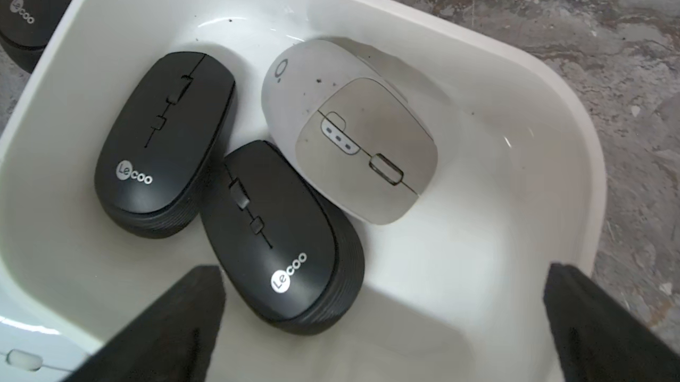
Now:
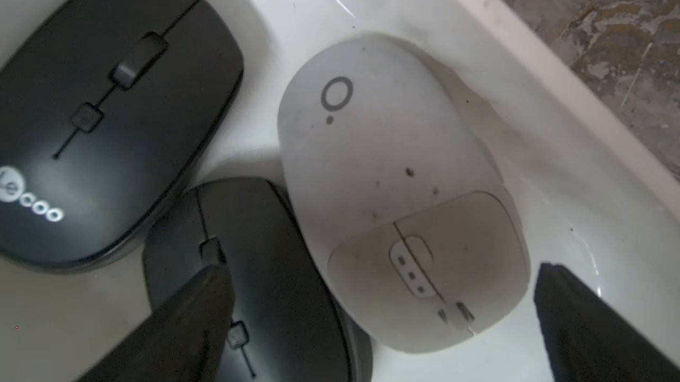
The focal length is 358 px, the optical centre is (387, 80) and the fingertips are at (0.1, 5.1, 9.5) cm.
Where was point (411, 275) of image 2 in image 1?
[337, 138]
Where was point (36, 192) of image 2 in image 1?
[138, 169]
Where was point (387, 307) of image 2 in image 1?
[335, 171]
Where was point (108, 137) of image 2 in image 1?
[170, 129]
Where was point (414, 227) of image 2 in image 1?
[329, 108]
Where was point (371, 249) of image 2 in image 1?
[311, 131]
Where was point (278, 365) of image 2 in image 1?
[285, 237]
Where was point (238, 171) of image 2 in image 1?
[245, 142]
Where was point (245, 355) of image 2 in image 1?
[264, 236]
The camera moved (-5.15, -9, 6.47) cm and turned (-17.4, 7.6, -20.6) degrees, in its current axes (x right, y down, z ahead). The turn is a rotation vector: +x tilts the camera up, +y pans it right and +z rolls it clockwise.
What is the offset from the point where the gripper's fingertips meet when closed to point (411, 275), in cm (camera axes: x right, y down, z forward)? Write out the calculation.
Same point in image 1: (337, 138)
Lens distortion: small
With the camera's turn undone = (337, 138) rotated by (17.4, -7.6, 20.6) degrees = (289, 0)
Parallax in y = 0 - 275 = -275 px
Pixels from centre = 0 - 80 = -80 px
Depth = (focal length × move down - pixels from centre × move ahead) / parallax = (358 × (-9) - (-80) × 6.47) / (-275) = (-3222 - (-517.6)) / (-275) = -2704.4 / (-275) = 9.8 cm
Right of the camera ≈ 0.7 cm
Down from the camera ≈ 5.0 cm
Offset = (right, down, depth) - fingertips = (0.7, 5.0, 9.8) - (0.1, 5.1, 9.5) = (0.6, -0.1, 0.3) cm
Would the fingertips close on that exact spot? yes
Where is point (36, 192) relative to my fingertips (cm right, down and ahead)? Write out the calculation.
Same point in image 1: (138, 169)
Lens distortion: small
With the camera's turn undone = (138, 169) rotated by (17.4, -7.6, 20.6) degrees = (60, -49)
Parallax in y = -49 - 192 = -241 px
Pixels from centre = -49 - 80 = -129 px
Depth = (focal length × move down - pixels from centre × move ahead) / parallax = (358 × (-9) - (-129) × 6.47) / (-241) = (-3222 - (-834.63)) / (-241) = -2387.37 / (-241) = 9.9 cm
Right of the camera ≈ -9.7 cm
Down from the camera ≈ 2.9 cm
Offset = (right, down, depth) - fingertips = (-9.7, 2.9, 9.9) - (0.1, 5.1, 9.5) = (-9.8, -2.2, 0.4) cm
Would the fingertips close on that exact spot? no
